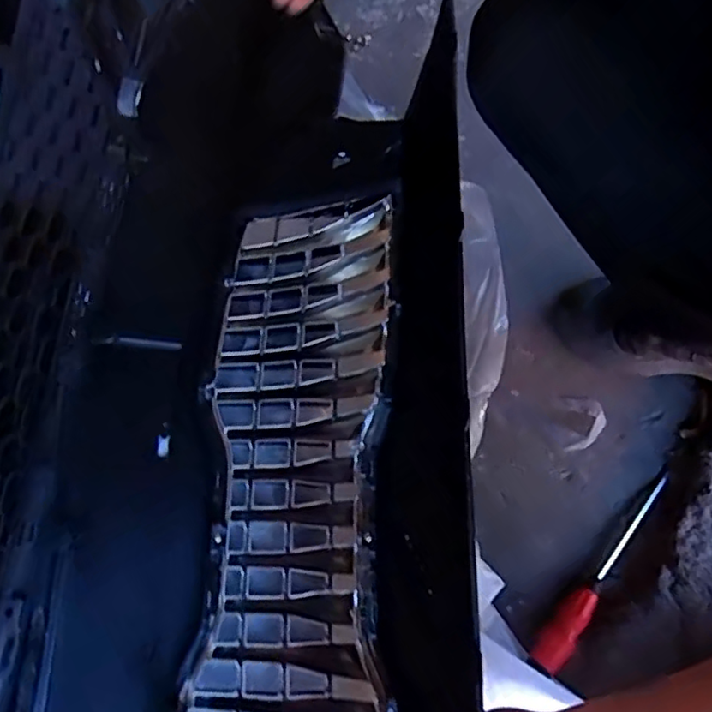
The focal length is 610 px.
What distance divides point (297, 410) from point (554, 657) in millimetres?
337

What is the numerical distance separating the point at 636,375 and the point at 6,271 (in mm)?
659

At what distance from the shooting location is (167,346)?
644 mm

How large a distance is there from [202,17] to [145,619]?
0.642 m

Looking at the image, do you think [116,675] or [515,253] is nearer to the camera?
[116,675]

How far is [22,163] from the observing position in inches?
23.60

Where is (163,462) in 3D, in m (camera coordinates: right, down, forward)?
(-0.196, 0.108, 0.615)

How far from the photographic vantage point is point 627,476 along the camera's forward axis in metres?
0.653

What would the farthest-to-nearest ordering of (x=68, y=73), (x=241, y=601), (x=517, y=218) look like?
(x=517, y=218) > (x=68, y=73) > (x=241, y=601)

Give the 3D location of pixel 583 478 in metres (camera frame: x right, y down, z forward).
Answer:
(0.242, 0.130, 0.650)

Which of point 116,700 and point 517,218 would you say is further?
point 517,218

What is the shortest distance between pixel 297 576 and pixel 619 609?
31.1cm

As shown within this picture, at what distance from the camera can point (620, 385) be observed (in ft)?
2.216

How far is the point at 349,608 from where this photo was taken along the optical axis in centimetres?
54.4

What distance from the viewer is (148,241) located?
2.115 feet

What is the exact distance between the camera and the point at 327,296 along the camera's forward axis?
0.639 meters

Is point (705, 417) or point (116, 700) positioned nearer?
point (116, 700)

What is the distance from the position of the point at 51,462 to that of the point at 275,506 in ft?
0.691

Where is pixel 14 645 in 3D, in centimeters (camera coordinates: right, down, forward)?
(-30.0, 25.5, 52.7)

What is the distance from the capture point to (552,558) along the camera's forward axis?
2.051 ft

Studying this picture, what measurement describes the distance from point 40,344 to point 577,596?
57.4 cm

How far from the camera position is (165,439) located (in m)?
0.622

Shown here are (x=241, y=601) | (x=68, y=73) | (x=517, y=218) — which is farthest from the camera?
(x=517, y=218)
